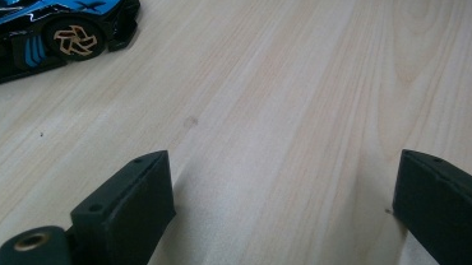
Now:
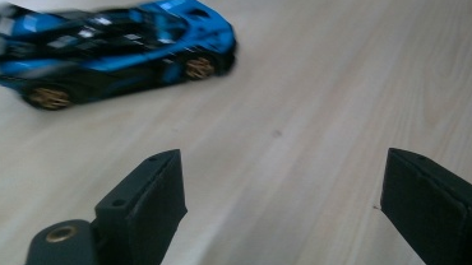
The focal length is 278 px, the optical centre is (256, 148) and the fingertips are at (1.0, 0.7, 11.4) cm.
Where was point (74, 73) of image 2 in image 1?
out of view
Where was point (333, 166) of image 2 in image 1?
[272, 159]
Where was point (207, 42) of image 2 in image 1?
[75, 0]
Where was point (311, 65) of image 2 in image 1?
[242, 21]
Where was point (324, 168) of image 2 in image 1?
[259, 164]
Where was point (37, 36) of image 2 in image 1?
out of view
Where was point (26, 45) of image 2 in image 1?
out of view
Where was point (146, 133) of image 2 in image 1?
out of view
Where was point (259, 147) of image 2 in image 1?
[166, 144]
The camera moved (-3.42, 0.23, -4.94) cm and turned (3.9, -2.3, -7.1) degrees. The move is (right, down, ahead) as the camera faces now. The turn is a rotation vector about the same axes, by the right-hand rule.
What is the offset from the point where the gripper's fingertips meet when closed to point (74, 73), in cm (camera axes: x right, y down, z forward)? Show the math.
Same point in image 1: out of view, so can't triangulate
Depth by eye ~ 15.7 cm
Right of the camera = (x - centre x) * depth / focal length = (74 - 256) * 15.7 / 278 = -10.3 cm
Down from the camera = (y - centre y) * depth / focal length = (73 - 148) * 15.7 / 278 = -4.2 cm
From the fingertips = (right, down, depth) - fingertips = (-10.3, -4.2, 15.7) - (1.0, 0.7, 11.4) = (-11.3, -4.9, 4.3) cm
Would closing now pinch that exact spot? no
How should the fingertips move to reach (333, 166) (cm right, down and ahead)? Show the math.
Same point in image 1: (272, 159)
Lens distortion: small
Without the rotation = (272, 159) rotated by (-3.9, 2.3, 7.1) degrees = (281, 181)
Shift in x = 281 - 333 = -52 px
Pixels from centre = 281 - 256 = 25 px
Depth = (focal length * move right - pixels from centre * move ahead) / shift = (278 * (-3.42) - 25 * (-4.94)) / (-52) = (-950.76 - (-123.5)) / (-52) = -827.26 / (-52) = 15.9 cm
Right of the camera = (x - centre x) * depth / focal length = (333 - 256) * 15.9 / 278 = 4.4 cm
Down from the camera = (y - centre y) * depth / focal length = (166 - 148) * 15.9 / 278 = 1.0 cm
From the fingertips = (right, down, depth) - fingertips = (4.4, 1.0, 15.9) - (1.0, 0.7, 11.4) = (3.4, 0.3, 4.5) cm
Would closing now pinch that exact spot? no
